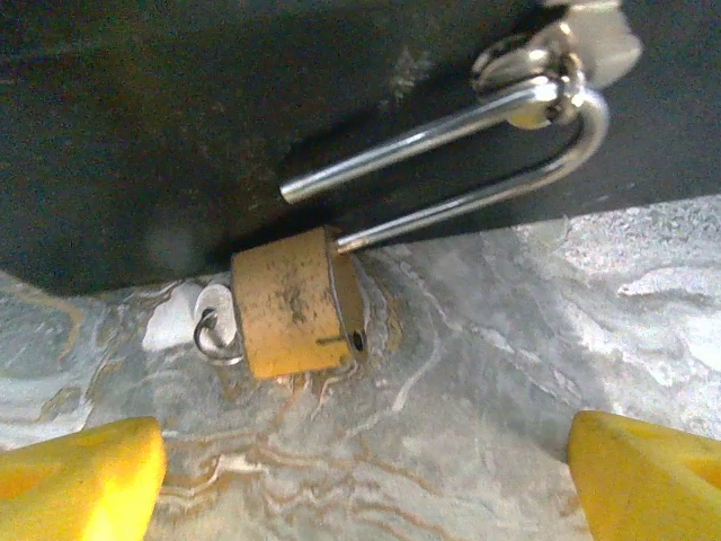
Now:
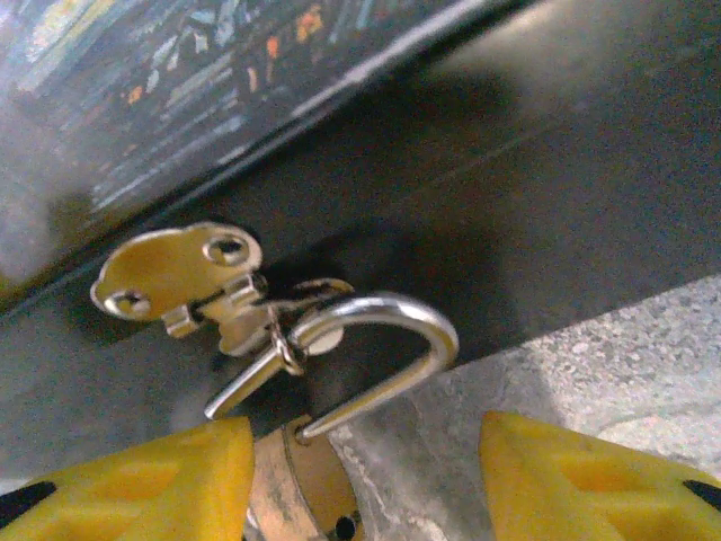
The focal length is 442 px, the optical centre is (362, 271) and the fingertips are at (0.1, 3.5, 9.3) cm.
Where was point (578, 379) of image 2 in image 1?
[630, 233]
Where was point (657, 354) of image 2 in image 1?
[690, 224]
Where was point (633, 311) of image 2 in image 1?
[670, 203]
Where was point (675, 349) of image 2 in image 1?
[703, 223]
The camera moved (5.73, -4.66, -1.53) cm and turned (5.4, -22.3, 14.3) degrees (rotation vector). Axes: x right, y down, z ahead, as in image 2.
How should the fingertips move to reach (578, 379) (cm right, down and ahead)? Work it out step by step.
Match in image 1: (630, 233)
Lens distortion: small
With the camera's turn undone = (630, 233) rotated by (-5.4, 22.3, -14.3) degrees = (926, 149)
Shift in x = 926 − 578 = 348 px
Pixels from centre = 926 − 362 = 564 px
Depth = (focal length × move right − pixels from centre × move ahead) ÷ shift = (442 × 5.73 − 564 × (-1.53)) ÷ 348 = (2532.66 − (-862.92)) ÷ 348 = 3395.58 ÷ 348 = 9.8 cm
Right of the camera = (x − centre x) × depth ÷ focal length = (578 − 362) × 9.8 ÷ 442 = 4.8 cm
Down from the camera = (y − centre y) × depth ÷ focal length = (379 − 271) × 9.8 ÷ 442 = 2.4 cm
From the fingertips = (right, down, depth) − fingertips = (4.8, 2.4, 9.8) − (0.1, 3.5, 9.3) = (4.7, -1.1, 0.5) cm
Would the fingertips close on that exact spot? maybe
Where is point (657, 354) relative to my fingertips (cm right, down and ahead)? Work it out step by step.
Match in image 1: (690, 224)
Lens distortion: small
With the camera's turn undone = (690, 224) rotated by (-5.4, 22.3, -14.3) degrees = (1043, 104)
Shift in x = 1043 − 657 = 386 px
Pixels from centre = 1043 − 362 = 681 px
Depth = (focal length × move right − pixels from centre × move ahead) ÷ shift = (442 × 5.73 − 681 × (-1.53)) ÷ 386 = (2532.66 − (-1041.93)) ÷ 386 = 3574.59 ÷ 386 = 9.3 cm
Right of the camera = (x − centre x) × depth ÷ focal length = (657 − 362) × 9.3 ÷ 442 = 6.2 cm
Down from the camera = (y − centre y) × depth ÷ focal length = (354 − 271) × 9.3 ÷ 442 = 1.7 cm
From the fingertips = (right, down, depth) − fingertips = (6.2, 1.7, 9.3) − (0.1, 3.5, 9.3) = (6.1, -1.8, 0.0) cm
Would the fingertips close on that exact spot? no
